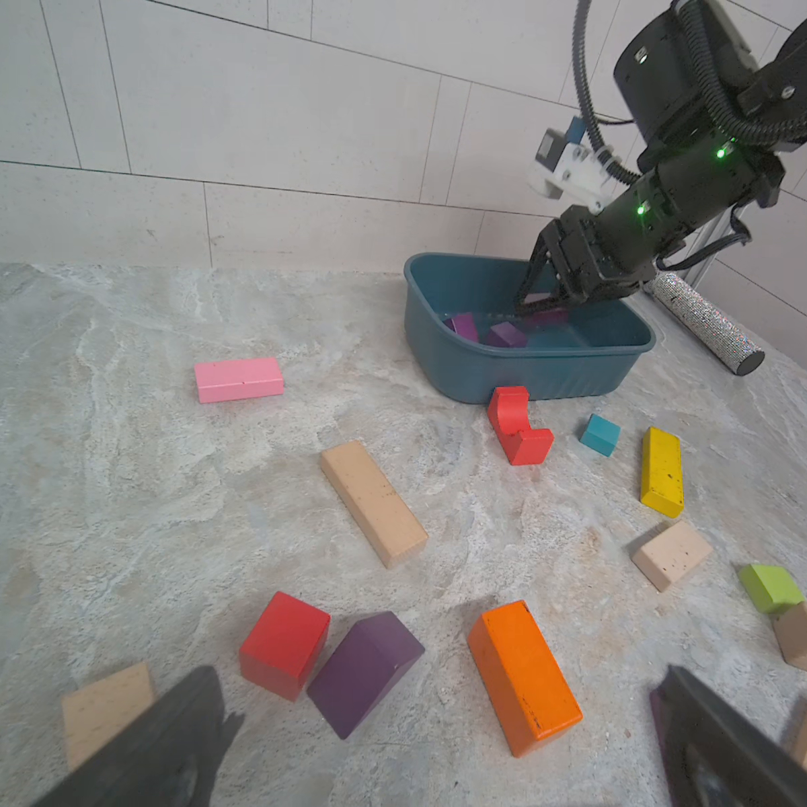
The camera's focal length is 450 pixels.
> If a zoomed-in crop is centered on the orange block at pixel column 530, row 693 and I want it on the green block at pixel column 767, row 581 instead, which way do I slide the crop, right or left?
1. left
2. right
2. right
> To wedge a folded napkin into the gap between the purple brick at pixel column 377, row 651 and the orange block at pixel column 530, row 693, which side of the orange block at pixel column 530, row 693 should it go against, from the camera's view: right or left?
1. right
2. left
2. left
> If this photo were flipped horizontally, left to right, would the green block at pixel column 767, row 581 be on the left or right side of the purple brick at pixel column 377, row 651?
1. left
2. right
1. left
